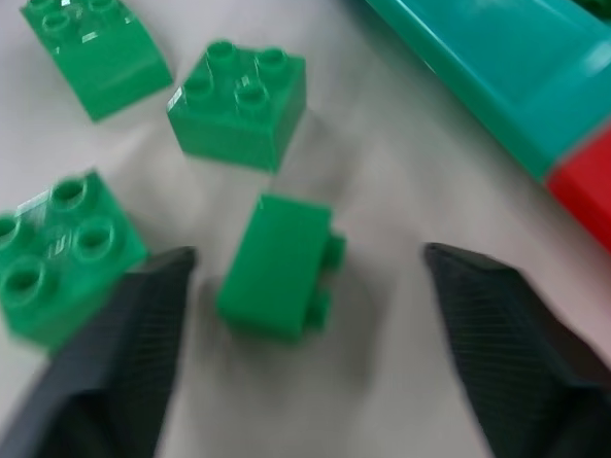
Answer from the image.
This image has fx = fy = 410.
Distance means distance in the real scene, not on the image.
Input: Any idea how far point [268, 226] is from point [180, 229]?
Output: The distance is about 3.3cm.
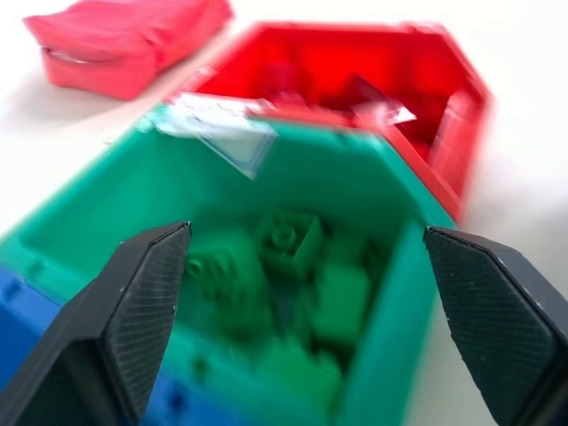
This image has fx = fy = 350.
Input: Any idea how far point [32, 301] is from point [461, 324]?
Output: The distance is about 14.8cm.
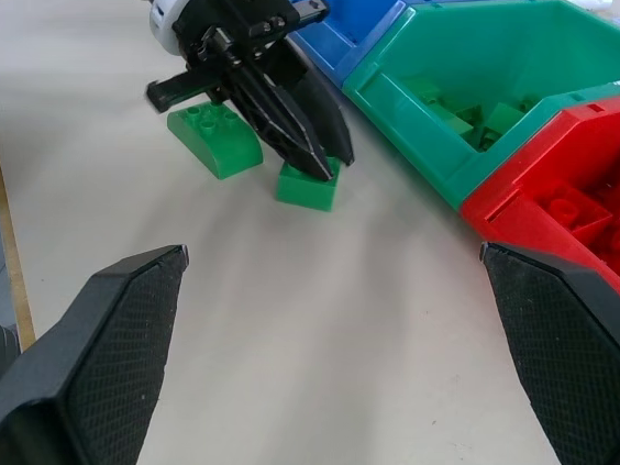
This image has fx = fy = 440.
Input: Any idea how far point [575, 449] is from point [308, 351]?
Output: The distance is about 12.7cm.
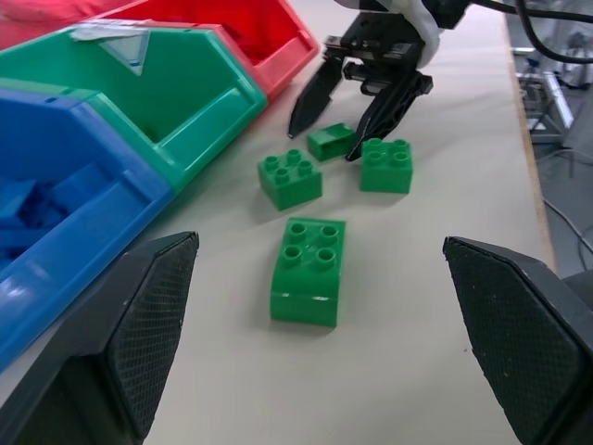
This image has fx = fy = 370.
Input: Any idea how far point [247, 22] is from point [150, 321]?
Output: The distance is about 37.4cm.
